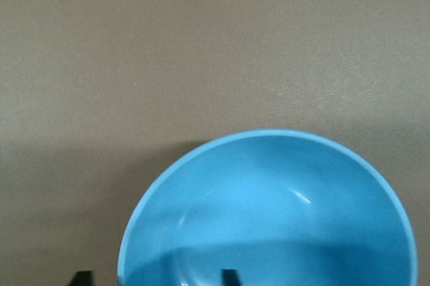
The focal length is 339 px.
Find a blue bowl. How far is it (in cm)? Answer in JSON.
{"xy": [267, 246], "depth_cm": 19.8}
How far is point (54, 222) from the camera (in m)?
0.201
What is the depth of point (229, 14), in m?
0.190
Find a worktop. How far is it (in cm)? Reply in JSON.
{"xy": [72, 76], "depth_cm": 19.3}
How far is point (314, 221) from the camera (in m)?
0.193
